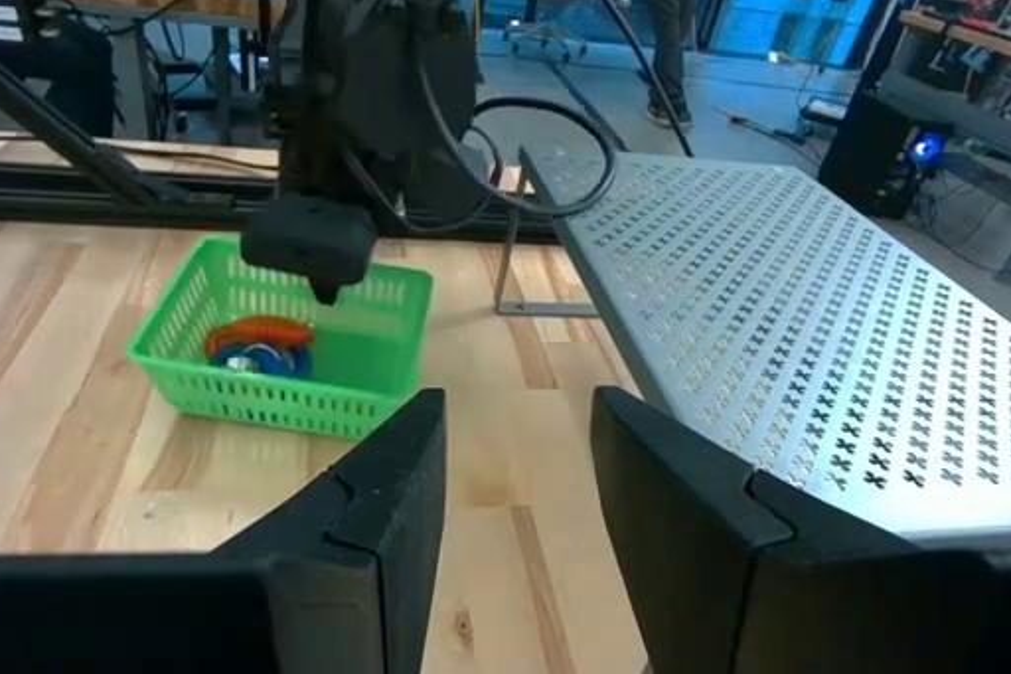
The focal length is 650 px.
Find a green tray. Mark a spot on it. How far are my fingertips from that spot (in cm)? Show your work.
Where the fingertips would meet: pixel (533, 425), depth ≈ 10.9 cm
Green tray: pixel (370, 329), depth ≈ 44.7 cm
Ahead = object depth - fingertip depth = 44.7 - 10.9 = 33.8 cm
Right of the fingertips ≈ -8.0 cm
Down from the fingertips ≈ -0.9 cm
Total distance = √(ahead² + right² + down²) = √(33.8² + (-8.0)² + (-0.9)²) = 34.7 cm
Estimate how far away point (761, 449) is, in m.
0.22
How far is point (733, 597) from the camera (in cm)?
6.2
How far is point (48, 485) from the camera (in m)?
0.33
